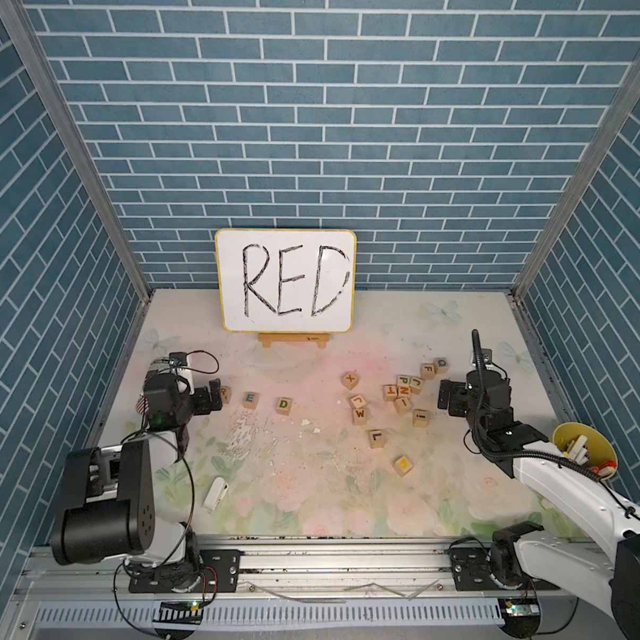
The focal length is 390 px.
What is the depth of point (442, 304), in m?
1.22
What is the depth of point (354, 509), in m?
0.83
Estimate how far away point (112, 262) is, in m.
1.09
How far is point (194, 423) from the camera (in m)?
0.95
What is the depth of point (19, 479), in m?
0.74
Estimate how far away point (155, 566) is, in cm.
58.2
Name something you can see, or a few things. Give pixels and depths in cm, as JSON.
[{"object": "wooden block purple L", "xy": [377, 438], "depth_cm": 90.1}, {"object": "small white bottle", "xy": [219, 486], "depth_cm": 81.8}]
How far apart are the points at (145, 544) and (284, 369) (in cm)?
63.0
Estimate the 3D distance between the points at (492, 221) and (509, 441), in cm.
68.1
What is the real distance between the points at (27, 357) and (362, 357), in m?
0.76
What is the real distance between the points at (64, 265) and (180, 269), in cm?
36.4
